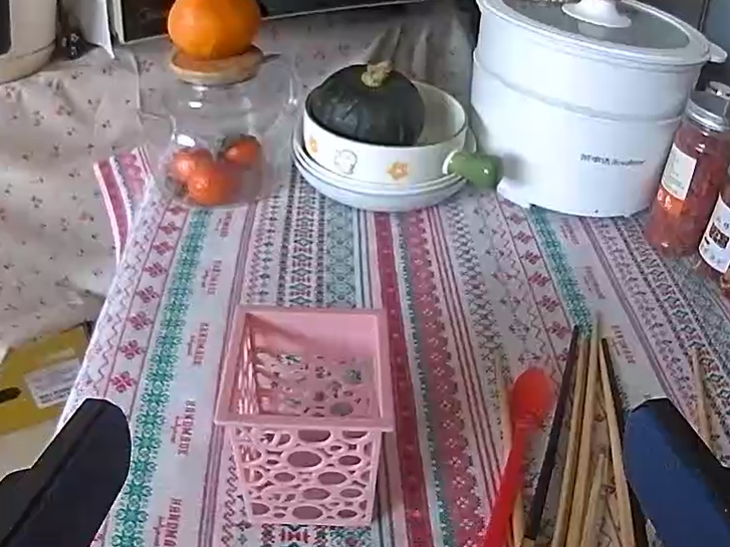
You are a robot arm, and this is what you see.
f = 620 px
> If the image is given a quarter turn counterclockwise, would the red spoon at pixel <530, 393> end up below or above the green squash at pixel <362, 103>? Format: JSON
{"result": "above"}
> Suppose the white electric pot at pixel <580, 89> and the green squash at pixel <362, 103> traded containers that were each made to measure. Which would end up not fitting, the green squash at pixel <362, 103> or the white electric pot at pixel <580, 89>? Format: JSON
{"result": "the white electric pot"}
> Set down on a tray, which would leave less free space on it, the green squash at pixel <362, 103> or the white electric pot at pixel <580, 89>? Format: JSON
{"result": "the white electric pot"}
